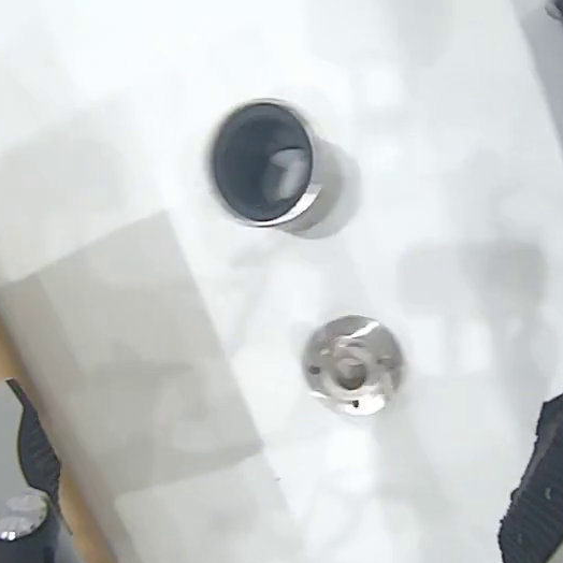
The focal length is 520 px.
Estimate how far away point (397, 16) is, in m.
0.248
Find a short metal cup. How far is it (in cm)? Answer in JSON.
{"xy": [271, 170], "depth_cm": 25.2}
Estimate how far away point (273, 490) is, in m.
0.319
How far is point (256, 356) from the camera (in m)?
0.302
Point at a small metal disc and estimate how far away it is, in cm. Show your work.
Location: (356, 369)
Edges: (303, 365), (402, 365)
Apparent size = 402 - 303 = 99 px
Actual size ≈ 5.6 cm
Depth = focal length * actual size / apparent size = 520 * 5.6 / 99 = 29.4 cm
